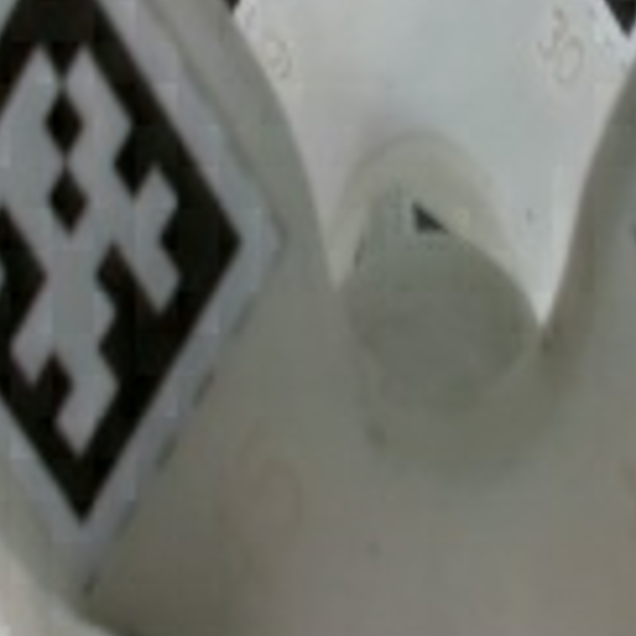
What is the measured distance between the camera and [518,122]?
172 millimetres

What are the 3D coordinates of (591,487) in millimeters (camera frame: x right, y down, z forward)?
(23, 8, 67)

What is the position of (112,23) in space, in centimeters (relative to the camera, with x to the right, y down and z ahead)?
(-1.5, -1.2, 6.2)

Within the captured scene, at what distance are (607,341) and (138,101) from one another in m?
0.04

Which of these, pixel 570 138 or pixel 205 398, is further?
pixel 570 138

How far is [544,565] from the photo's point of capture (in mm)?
69

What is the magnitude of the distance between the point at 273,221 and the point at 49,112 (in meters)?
0.02

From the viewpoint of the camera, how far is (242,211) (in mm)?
64

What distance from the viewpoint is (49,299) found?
0.214 feet

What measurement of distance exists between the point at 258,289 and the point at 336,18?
114 mm

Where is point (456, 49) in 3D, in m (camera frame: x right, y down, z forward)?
(0.029, -0.032, 0.172)

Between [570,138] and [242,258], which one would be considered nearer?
[242,258]

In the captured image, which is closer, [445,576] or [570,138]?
[445,576]

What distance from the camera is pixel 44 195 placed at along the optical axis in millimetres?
64

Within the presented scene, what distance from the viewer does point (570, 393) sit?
0.217 feet

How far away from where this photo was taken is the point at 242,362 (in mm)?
66

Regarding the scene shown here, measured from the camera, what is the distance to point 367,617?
71 millimetres

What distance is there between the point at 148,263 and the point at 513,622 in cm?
3.5

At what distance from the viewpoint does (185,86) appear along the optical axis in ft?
0.20

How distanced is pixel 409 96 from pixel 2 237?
0.394ft
